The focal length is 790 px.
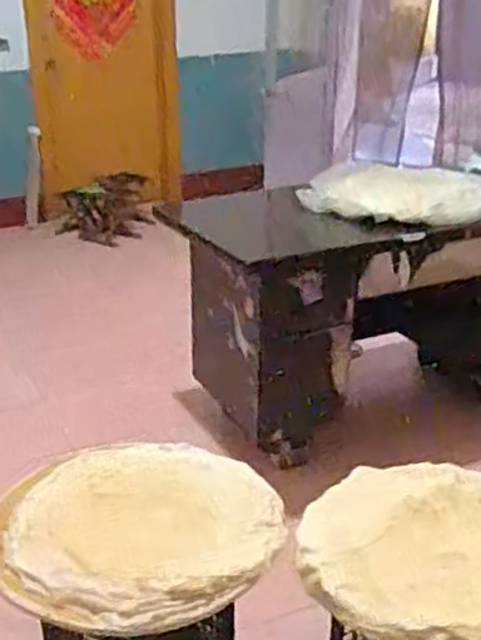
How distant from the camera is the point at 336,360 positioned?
2.50 metres

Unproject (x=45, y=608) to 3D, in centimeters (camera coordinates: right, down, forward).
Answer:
(-32.0, 47.4, 125.4)

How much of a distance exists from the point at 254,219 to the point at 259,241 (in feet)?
0.21

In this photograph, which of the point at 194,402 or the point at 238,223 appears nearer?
the point at 238,223

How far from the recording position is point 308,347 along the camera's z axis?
2762 mm

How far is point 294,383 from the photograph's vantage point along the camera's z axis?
288.9 cm

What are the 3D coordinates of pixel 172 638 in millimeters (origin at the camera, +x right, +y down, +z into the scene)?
(-147, 686, 1660)

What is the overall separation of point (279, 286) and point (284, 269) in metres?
0.09

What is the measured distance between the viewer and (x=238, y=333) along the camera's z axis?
2.56 meters

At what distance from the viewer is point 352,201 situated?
97.27 inches

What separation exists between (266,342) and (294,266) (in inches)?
13.96

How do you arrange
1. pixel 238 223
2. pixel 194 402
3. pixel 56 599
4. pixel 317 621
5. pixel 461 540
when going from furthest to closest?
1. pixel 194 402
2. pixel 238 223
3. pixel 317 621
4. pixel 461 540
5. pixel 56 599

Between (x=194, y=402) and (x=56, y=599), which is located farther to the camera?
(x=194, y=402)

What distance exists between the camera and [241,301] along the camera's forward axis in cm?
243.9

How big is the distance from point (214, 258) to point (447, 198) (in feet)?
2.28

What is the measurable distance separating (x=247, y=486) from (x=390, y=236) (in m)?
1.04

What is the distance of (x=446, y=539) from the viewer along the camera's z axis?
1.45 m

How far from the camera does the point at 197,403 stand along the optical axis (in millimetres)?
2821

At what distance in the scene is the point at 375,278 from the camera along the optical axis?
2432 millimetres

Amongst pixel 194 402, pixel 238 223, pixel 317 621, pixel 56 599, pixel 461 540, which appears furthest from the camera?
pixel 194 402

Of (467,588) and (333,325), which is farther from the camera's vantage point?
(333,325)

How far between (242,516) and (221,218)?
3.539 feet

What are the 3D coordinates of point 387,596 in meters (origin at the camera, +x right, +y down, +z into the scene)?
(0.242, 0.457, 1.302)
